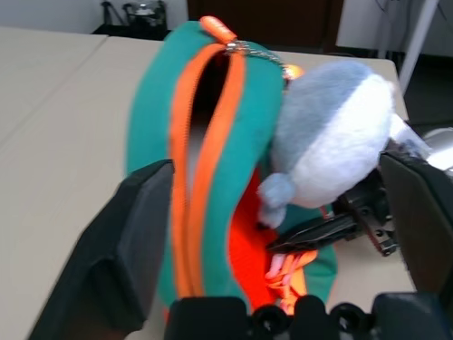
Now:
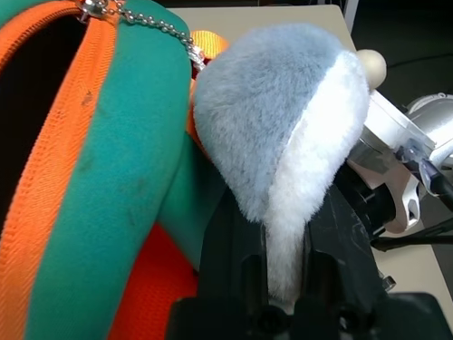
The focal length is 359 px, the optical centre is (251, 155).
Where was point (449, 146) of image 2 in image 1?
[452, 164]
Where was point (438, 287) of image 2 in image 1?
hidden
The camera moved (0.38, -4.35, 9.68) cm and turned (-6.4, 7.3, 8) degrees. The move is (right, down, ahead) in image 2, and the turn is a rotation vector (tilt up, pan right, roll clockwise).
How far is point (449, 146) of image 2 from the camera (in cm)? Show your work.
Same point in image 1: (452, 164)
Lens distortion: small
Without the rotation = (452, 164) rotated by (6.4, -7.3, -8) degrees = (394, 101)
Disparity in x = 394 − 449 = -55 px
Pixels from centre = 394 − 251 = 143 px
Depth = (focal length × move right − pixels from centre × move ahead) / disparity = (359 × 0.38 − 143 × 9.68) / (-55) = (136.42 − 1384.24) / (-55) = -1247.82 / (-55) = 22.7 cm
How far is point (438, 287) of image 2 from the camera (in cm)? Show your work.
Same point in image 1: hidden, so can't triangulate
Depth ≈ 30.7 cm
